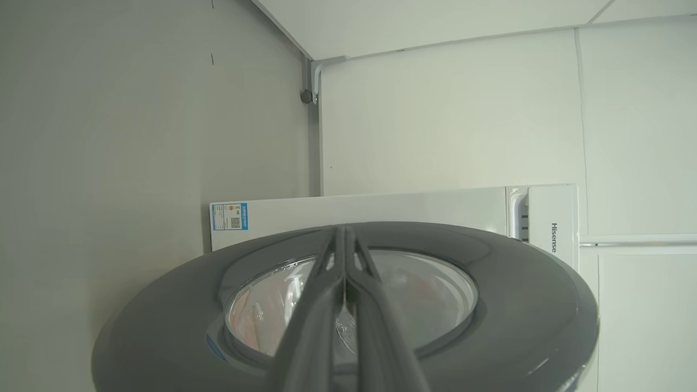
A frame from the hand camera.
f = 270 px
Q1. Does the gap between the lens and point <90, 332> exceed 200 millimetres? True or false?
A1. true

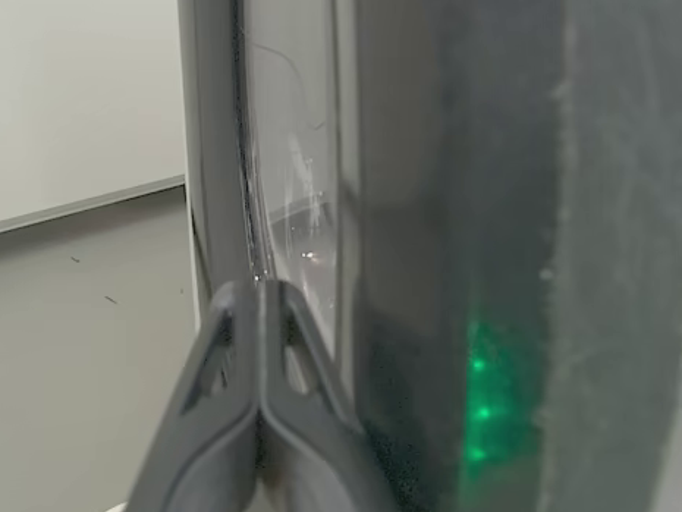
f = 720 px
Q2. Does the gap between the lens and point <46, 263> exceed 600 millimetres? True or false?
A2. true

